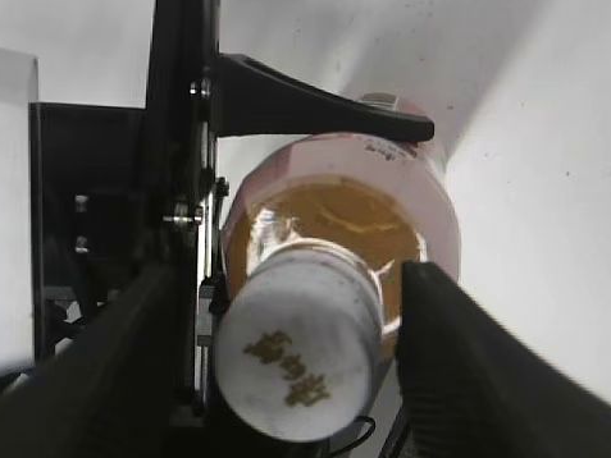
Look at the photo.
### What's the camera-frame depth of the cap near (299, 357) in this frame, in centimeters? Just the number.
10.9

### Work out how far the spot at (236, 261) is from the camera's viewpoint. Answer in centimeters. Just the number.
15.4

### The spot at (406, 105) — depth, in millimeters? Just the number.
294

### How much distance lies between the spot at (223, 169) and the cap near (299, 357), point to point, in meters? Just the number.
0.244

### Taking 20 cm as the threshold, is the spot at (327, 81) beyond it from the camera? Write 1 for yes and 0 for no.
1

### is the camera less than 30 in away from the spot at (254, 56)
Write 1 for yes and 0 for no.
1

